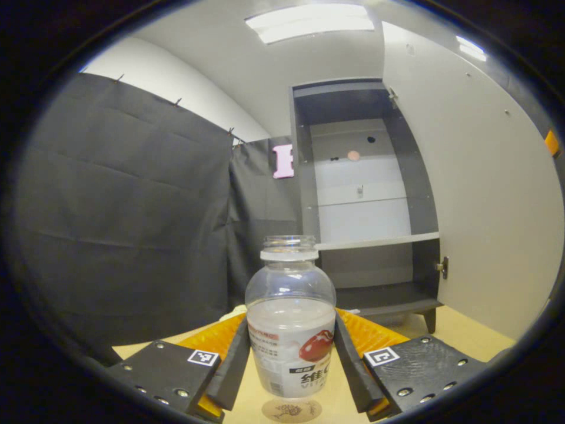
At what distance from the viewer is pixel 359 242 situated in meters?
0.387

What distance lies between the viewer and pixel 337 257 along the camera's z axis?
65.9cm

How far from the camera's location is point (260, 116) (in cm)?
290.6

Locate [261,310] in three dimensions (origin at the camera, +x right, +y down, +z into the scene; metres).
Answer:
(-0.013, 0.067, 0.099)

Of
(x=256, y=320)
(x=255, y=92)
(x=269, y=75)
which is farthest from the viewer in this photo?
(x=255, y=92)

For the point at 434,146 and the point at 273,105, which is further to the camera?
the point at 273,105

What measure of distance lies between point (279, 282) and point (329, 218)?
615mm

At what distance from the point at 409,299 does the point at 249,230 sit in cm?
97.5

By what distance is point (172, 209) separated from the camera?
0.909 m

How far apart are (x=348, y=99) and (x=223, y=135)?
1.225m

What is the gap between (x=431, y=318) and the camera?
0.285 metres

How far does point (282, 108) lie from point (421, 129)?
9.582ft

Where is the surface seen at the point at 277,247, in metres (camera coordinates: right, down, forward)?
(-0.003, 0.025, 0.114)

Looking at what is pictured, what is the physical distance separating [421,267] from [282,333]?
59.7cm

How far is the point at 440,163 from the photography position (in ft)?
0.988

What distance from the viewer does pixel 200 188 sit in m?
1.123

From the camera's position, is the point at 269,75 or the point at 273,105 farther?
the point at 273,105

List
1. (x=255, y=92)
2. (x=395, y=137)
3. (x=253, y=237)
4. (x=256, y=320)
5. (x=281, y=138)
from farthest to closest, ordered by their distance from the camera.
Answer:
(x=255, y=92)
(x=281, y=138)
(x=253, y=237)
(x=395, y=137)
(x=256, y=320)

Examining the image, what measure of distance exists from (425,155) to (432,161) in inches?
1.79

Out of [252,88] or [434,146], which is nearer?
[434,146]

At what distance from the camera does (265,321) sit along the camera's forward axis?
9.4cm

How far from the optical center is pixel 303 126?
62.2cm

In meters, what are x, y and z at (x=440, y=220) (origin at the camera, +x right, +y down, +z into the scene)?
(0.376, 0.021, 0.333)
